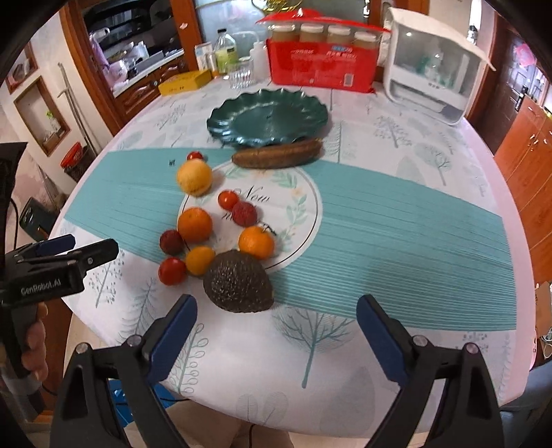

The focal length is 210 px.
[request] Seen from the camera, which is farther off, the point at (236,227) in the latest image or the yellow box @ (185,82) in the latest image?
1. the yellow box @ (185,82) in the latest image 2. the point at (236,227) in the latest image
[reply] 1
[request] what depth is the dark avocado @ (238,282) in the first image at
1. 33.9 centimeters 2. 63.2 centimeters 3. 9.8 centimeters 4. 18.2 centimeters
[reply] 4
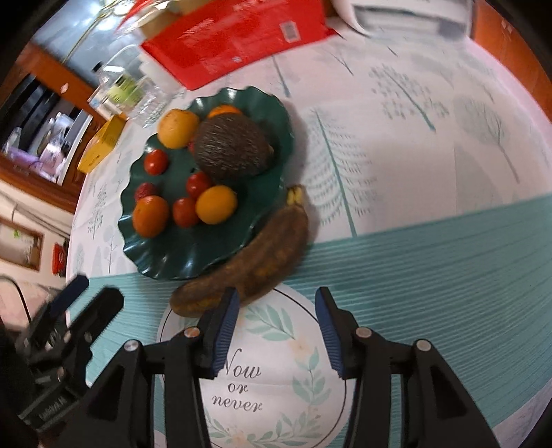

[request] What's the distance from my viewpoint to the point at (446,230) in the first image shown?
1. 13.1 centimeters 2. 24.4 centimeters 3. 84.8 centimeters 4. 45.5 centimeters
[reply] 2
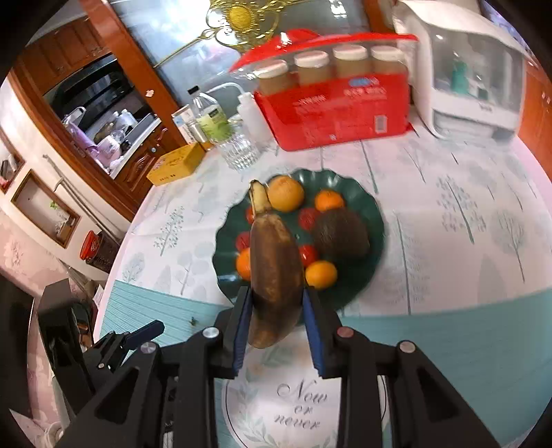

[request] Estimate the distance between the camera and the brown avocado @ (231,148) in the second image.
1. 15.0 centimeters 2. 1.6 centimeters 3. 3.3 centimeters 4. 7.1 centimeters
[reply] 1
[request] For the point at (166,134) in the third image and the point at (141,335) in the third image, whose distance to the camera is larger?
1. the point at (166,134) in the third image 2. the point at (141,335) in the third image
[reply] 1
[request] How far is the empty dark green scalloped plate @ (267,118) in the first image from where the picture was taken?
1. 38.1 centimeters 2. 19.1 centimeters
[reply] 1
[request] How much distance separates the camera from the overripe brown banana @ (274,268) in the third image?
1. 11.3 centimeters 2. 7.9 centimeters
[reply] 1
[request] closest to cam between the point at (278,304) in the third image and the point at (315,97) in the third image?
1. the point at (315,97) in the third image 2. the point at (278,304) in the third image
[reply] 2
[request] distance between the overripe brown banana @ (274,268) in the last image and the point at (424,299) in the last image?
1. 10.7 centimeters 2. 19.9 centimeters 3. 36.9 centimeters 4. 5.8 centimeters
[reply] 2
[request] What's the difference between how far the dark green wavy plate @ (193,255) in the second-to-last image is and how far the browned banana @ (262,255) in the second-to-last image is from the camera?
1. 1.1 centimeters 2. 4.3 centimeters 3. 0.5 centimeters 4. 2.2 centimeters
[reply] 2
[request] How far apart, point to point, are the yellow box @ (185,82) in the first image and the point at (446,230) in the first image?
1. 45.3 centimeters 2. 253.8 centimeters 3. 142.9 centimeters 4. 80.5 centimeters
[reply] 4
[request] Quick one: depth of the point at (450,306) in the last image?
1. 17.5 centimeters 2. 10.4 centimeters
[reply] 1
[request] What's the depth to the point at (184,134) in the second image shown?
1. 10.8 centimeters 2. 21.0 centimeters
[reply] 2
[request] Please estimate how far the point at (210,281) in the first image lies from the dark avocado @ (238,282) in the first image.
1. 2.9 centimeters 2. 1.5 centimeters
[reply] 1
